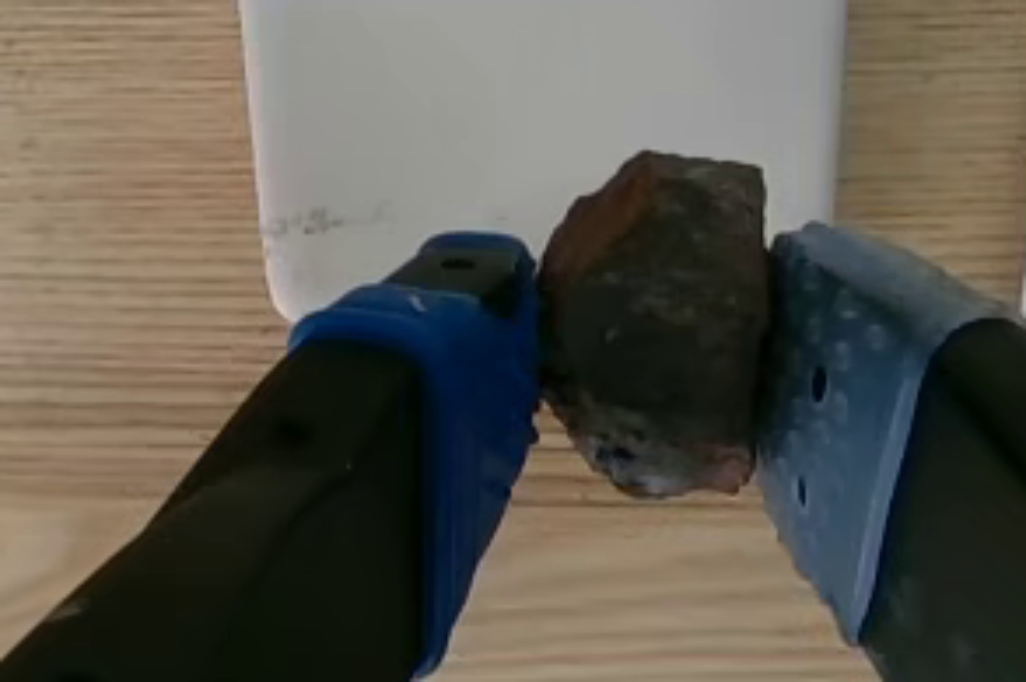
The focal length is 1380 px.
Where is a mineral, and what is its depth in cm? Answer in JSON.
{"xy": [660, 316], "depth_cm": 12.3}
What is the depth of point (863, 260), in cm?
11.8
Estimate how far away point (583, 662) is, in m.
0.19
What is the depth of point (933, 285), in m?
0.11
